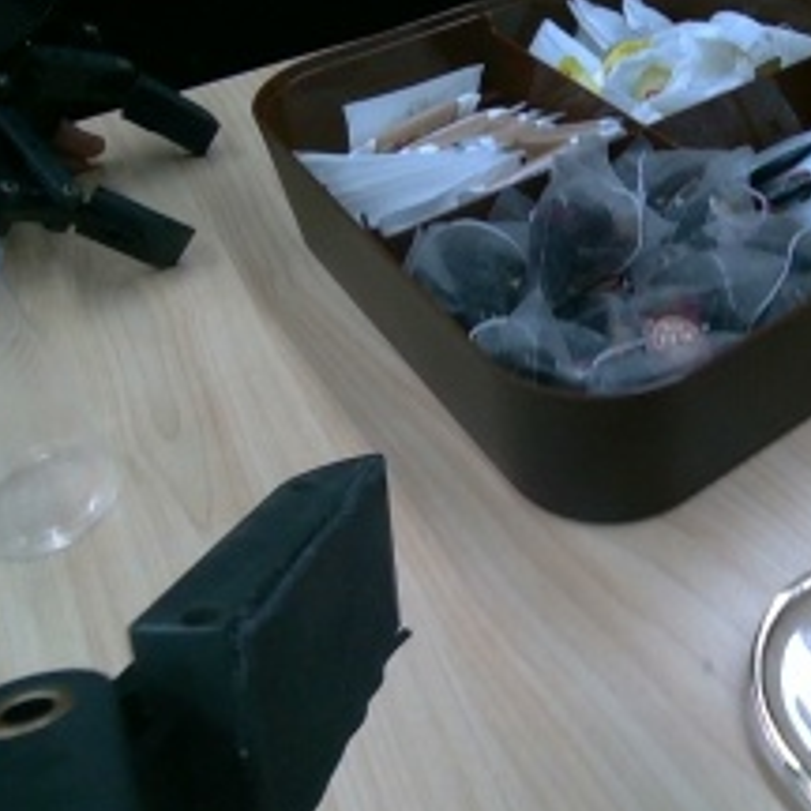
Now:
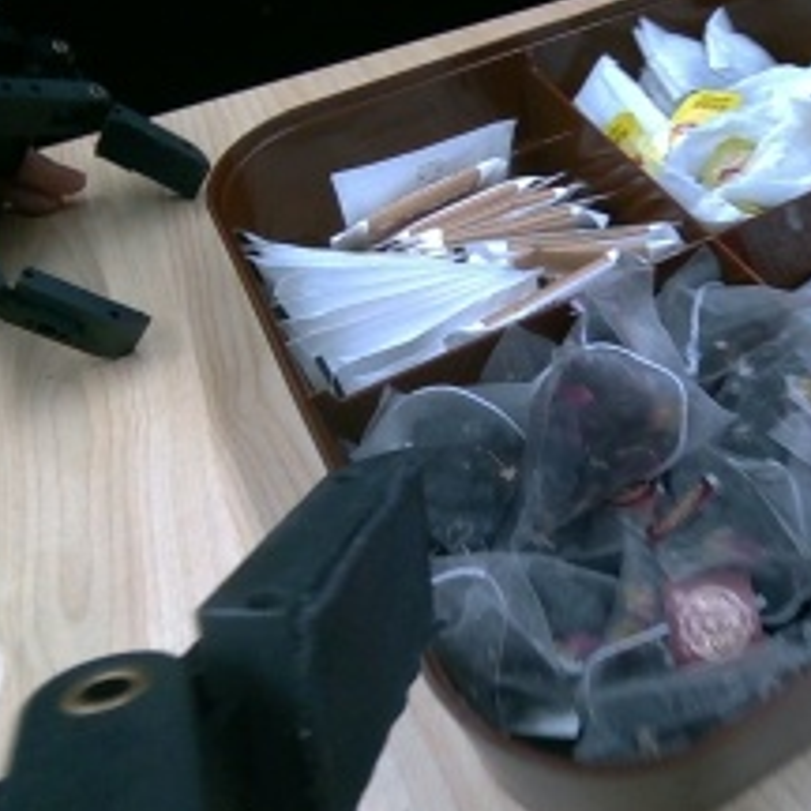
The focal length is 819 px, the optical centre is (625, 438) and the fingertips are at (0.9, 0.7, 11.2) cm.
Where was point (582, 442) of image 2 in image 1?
[570, 245]
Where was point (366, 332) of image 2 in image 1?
[395, 196]
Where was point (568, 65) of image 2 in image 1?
[520, 27]
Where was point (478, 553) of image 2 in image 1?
[506, 314]
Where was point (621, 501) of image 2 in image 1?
[600, 288]
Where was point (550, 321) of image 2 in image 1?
[532, 185]
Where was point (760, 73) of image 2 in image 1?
[668, 29]
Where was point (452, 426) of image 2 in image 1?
[473, 246]
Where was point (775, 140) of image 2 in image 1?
[684, 69]
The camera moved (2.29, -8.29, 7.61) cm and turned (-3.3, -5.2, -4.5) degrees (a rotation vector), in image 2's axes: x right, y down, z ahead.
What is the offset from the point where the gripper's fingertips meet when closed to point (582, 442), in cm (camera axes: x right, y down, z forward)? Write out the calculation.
In image 1: (570, 245)
Lens distortion: small
Corrected for the turn = (570, 245) rotated by (3.3, 5.2, 4.5) degrees = (661, 194)
Parallax in y = 194 − 442 = -248 px
Pixels from centre = 194 − 438 = -244 px
Depth = (focal length × move down − pixels from centre × move ahead) / parallax = (819 × (-8.29) − (-244) × 7.61) / (-248) = (-6789.51 − (-1856.84)) / (-248) = -4932.67 / (-248) = 19.9 cm
Right of the camera = (x − centre x) × depth / focal length = (582 − 625) × 19.9 / 819 = -1.0 cm
Down from the camera = (y − centre y) × depth / focal length = (442 − 438) × 19.9 / 819 = 0.1 cm
Offset = (right, down, depth) − fingertips = (-1.0, 0.1, 19.9) − (0.9, 0.7, 11.2) = (-1.9, -0.6, 8.7) cm
Is that point where the fingertips would close? no
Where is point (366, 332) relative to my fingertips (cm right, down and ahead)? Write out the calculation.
In image 1: (395, 196)
Lens distortion: small
Corrected for the turn = (395, 196) rotated by (3.3, 5.2, 4.5) degrees = (491, 135)
Parallax in y = 135 − 332 = -197 px
Pixels from centre = 135 − 438 = -303 px
Depth = (focal length × move down − pixels from centre × move ahead) / parallax = (819 × (-8.29) − (-303) × 7.61) / (-197) = (-6789.51 − (-2305.83)) / (-197) = -4483.68 / (-197) = 22.8 cm
Right of the camera = (x − centre x) × depth / focal length = (366 − 625) × 22.8 / 819 = -7.2 cm
Down from the camera = (y − centre y) × depth / focal length = (332 − 438) × 22.8 / 819 = -3.0 cm
Offset = (right, down, depth) − fingertips = (-7.2, -3.0, 22.8) − (0.9, 0.7, 11.2) = (-8.1, -3.7, 11.6) cm
Is that point where the fingertips would close? no
